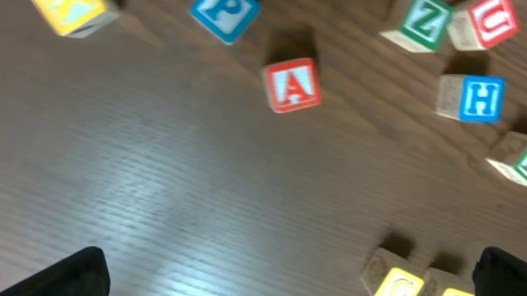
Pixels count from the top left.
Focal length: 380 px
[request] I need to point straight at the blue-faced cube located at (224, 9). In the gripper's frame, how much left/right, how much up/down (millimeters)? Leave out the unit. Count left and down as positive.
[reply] [36, -43]
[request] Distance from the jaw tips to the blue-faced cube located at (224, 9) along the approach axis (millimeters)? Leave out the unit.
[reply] 157
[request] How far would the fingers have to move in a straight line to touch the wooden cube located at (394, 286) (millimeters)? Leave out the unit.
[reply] 209
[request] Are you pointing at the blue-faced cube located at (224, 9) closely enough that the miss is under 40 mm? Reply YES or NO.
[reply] NO.
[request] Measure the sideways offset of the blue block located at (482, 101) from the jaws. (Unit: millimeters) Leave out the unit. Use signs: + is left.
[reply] -133
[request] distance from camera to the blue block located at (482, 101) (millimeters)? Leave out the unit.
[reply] 254
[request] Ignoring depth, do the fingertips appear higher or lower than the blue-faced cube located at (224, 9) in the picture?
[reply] Lower.
